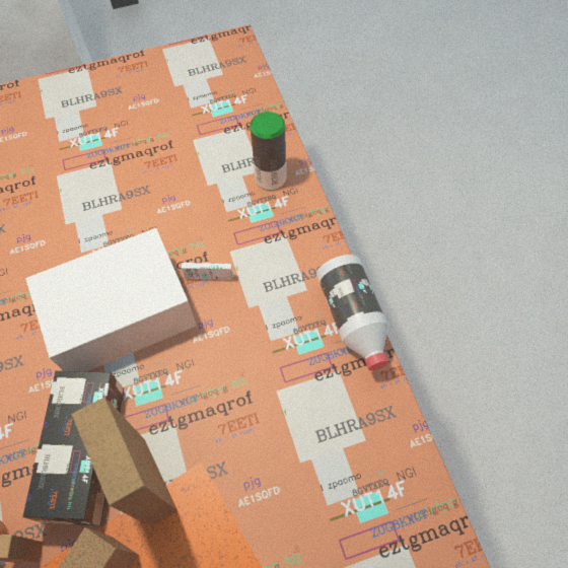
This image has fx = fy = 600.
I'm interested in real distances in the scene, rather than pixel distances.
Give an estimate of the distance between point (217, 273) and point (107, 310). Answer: 17.7cm.
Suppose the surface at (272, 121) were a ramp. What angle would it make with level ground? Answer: 0°.
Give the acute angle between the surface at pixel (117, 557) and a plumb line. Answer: 0°.
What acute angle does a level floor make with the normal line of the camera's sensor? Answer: 62°.
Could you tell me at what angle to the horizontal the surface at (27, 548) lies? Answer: 90°.
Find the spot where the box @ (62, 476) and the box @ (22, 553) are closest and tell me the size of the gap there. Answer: 2.1cm.
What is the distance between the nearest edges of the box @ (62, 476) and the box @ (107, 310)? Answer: 1.2cm.
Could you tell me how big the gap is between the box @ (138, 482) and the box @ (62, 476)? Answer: 0.8cm.
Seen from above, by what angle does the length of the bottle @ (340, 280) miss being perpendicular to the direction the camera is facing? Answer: 72°.
